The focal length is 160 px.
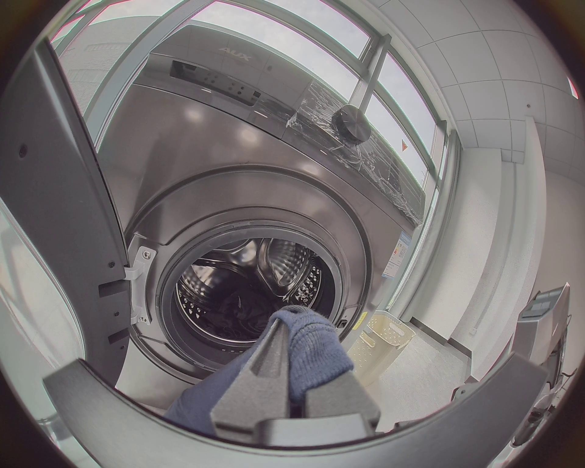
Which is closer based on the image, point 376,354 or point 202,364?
point 202,364

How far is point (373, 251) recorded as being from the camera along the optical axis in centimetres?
28.4

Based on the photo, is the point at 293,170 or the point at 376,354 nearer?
the point at 293,170

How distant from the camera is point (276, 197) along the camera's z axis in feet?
0.661

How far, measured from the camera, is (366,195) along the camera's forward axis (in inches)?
9.41

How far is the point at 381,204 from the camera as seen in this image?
0.839 feet

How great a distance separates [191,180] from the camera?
156mm

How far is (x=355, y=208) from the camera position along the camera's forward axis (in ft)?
0.790

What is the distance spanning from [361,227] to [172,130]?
298mm

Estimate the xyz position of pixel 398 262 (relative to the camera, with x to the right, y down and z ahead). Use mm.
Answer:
(251, 69, 331)

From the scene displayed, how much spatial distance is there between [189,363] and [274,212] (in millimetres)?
315

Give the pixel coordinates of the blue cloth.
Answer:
(317, 350)

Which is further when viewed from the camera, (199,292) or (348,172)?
(199,292)

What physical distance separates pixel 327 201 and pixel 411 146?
6.282 feet

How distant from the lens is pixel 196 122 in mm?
136

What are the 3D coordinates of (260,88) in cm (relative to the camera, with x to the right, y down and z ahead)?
(-3.7, -16.4, 13.9)

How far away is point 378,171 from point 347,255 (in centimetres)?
15.3

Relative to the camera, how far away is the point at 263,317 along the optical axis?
15.14 inches
